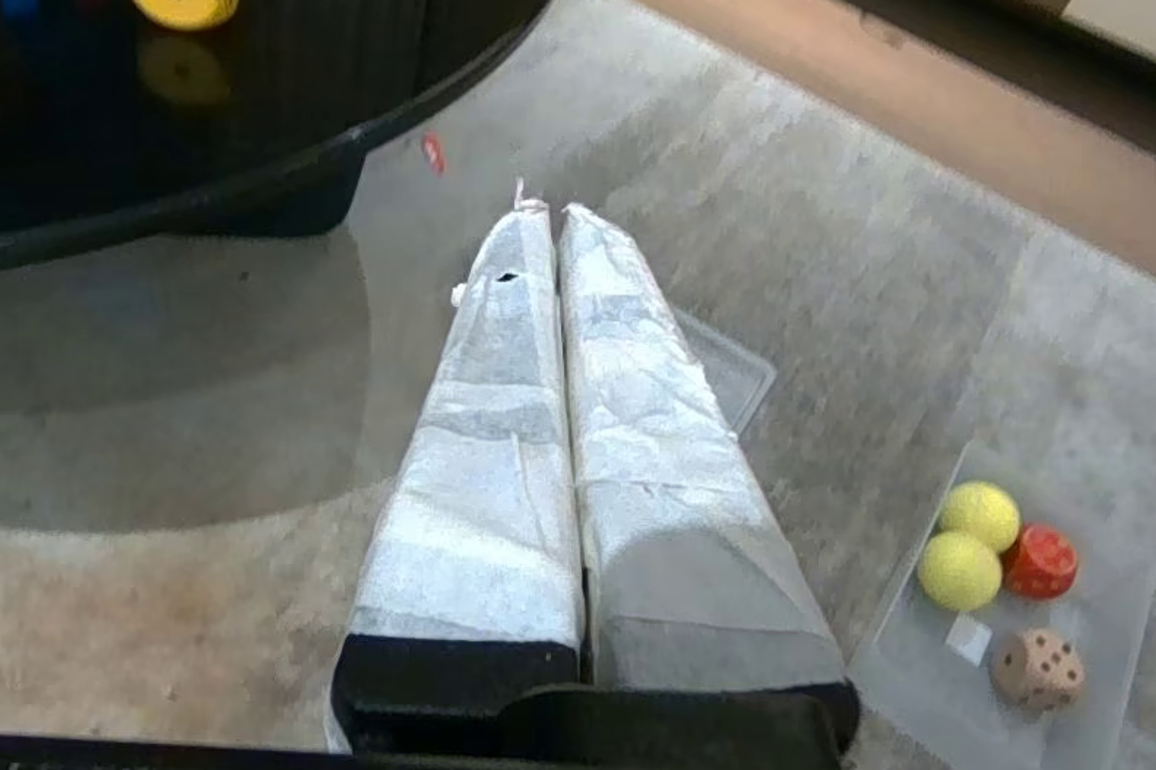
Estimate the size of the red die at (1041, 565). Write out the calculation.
True size ≈ 6.3 cm
Endpoints: (1041, 525), (1041, 598)
Apparent size = 598 - 525 = 73 px
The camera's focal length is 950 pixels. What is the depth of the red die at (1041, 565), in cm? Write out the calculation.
Distance from the camera = focal length * true size / apparent size = 950 * 6.3 / 73 = 82.0 cm
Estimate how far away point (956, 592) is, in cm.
79.9
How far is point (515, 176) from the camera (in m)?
1.139
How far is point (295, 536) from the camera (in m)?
0.791
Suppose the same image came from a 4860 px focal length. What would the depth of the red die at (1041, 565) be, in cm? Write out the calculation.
Distance from the camera = focal length * true size / apparent size = 4860 * 6.3 / 73 = 419.4 cm
